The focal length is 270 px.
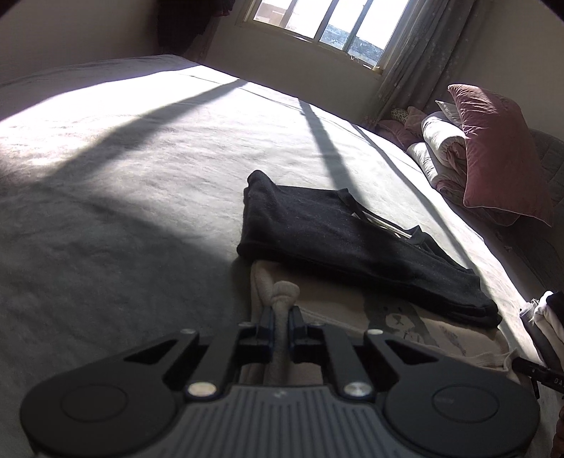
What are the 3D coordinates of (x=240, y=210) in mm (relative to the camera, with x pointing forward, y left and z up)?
(272, 43, 19)

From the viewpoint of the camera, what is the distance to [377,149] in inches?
39.34

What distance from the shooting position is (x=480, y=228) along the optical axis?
75.6 centimetres

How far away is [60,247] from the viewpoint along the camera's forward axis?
142mm

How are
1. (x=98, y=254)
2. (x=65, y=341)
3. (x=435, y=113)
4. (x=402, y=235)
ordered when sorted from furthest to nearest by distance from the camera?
(x=435, y=113) → (x=402, y=235) → (x=98, y=254) → (x=65, y=341)

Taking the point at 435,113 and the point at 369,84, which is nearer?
the point at 435,113

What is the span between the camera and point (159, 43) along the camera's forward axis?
158.8 centimetres

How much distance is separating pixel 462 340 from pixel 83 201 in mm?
418

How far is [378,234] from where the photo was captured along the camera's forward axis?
325mm

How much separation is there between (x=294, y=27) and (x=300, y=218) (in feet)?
8.463

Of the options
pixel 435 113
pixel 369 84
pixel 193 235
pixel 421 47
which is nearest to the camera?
pixel 193 235

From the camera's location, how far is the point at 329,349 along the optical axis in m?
0.082

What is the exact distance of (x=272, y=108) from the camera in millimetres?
819

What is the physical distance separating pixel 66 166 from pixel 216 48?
8.105 ft

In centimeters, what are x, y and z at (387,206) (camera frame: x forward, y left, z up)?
(47.7, -19.9, 4.5)

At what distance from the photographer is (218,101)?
64.9cm

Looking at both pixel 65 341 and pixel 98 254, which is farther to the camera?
pixel 98 254

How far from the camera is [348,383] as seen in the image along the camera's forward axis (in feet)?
0.200

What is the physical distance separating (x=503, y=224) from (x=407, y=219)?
0.837m

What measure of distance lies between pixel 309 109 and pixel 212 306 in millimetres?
1198

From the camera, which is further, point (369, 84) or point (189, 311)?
point (369, 84)

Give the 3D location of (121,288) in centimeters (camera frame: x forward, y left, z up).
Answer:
(14.5, 10.3, -3.6)

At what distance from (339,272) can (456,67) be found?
2.733 metres
